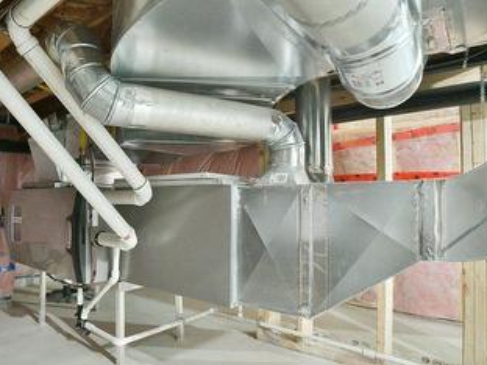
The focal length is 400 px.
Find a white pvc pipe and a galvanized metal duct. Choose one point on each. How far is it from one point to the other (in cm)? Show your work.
White pvc pipe: at (42, 138), depth ≈ 175.0 cm
Galvanized metal duct: at (172, 106), depth ≈ 164.0 cm
Difference in the image plane ≈ 58.8 cm
Depth difference = 175.0 - 164.0 = 11.0 cm
Total distance = √(difference in the image plane² + depth difference²) = √(58.8² + 11.0²) = 59.8 cm
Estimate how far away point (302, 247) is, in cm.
159.0
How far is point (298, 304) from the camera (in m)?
1.59
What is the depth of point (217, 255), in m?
1.72
